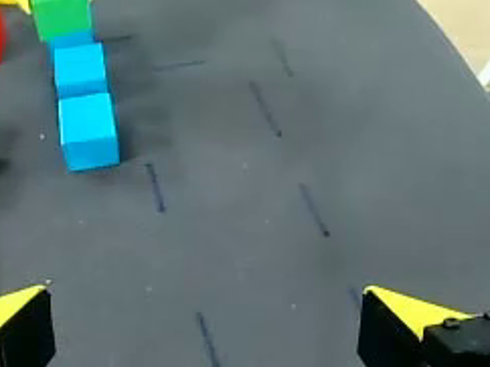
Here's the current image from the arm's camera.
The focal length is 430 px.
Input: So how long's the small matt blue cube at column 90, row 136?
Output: 40 mm
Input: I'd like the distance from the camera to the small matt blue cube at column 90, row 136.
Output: 216 mm
